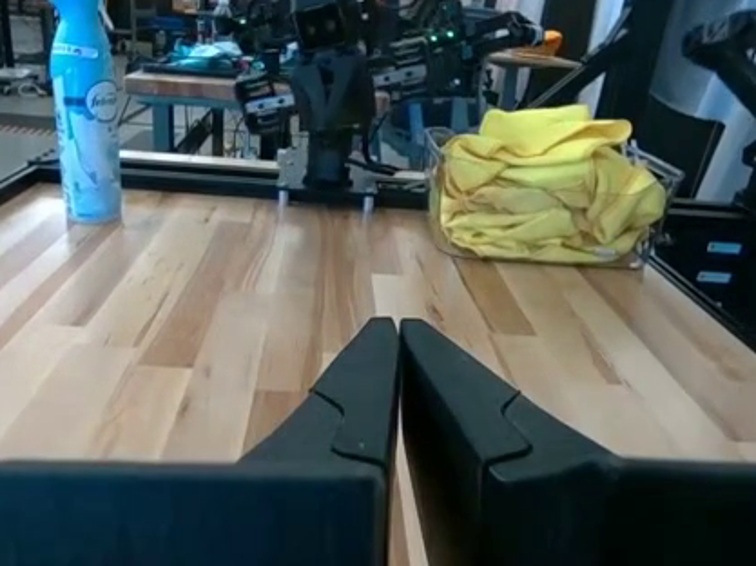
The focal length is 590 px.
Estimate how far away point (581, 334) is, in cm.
49.5
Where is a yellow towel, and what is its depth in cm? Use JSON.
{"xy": [548, 198], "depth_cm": 59.9}
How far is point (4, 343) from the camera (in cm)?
41.1
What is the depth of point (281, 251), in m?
0.603
